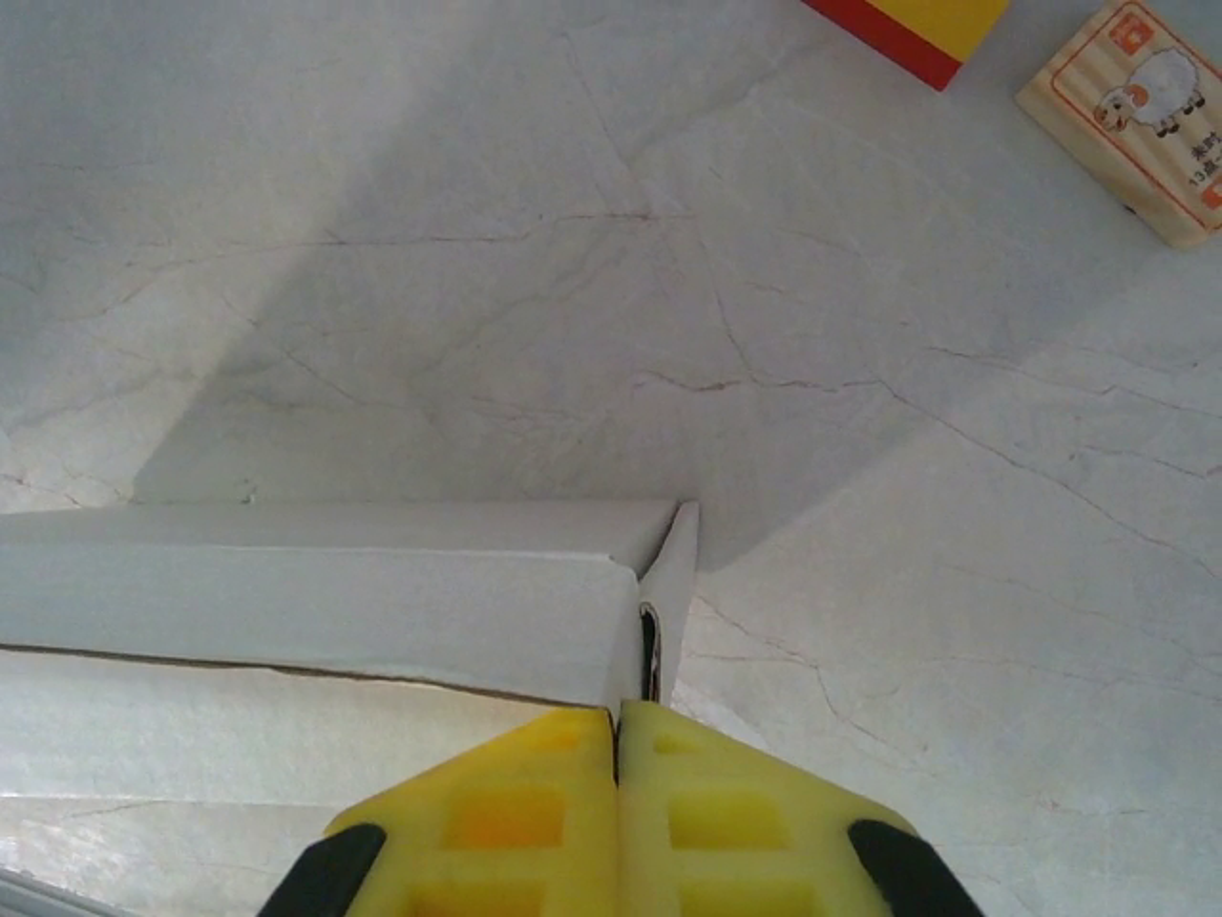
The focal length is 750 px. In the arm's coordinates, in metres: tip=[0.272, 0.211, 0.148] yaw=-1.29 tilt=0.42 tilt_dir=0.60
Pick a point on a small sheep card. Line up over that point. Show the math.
Small sheep card: at (1144, 106)
Spot straight below the gripper: (674, 547)
Offset right in the picture ≈ 0.117 m
Offset up in the picture ≈ 0.115 m
Picture right, in the arm's axes = (cos(yaw), sin(yaw)) = (cos(-1.29), sin(-1.29)) = (0.277, -0.961)
Picture up, in the arm's axes = (-sin(yaw), cos(yaw)) = (0.961, 0.277)
Move = offset right × picture right + offset up × picture up = 0.117 × (0.277, -0.961) + 0.115 × (0.961, 0.277) = (0.143, -0.081) m
New position = tip + move = (0.272, 0.211) + (0.143, -0.081) = (0.415, 0.130) m
Length of the move = √(0.143² + (-0.081)²) = 0.164 m
Already lined up (within 0.02 m)? 0.164 ≥ 0.02, so no
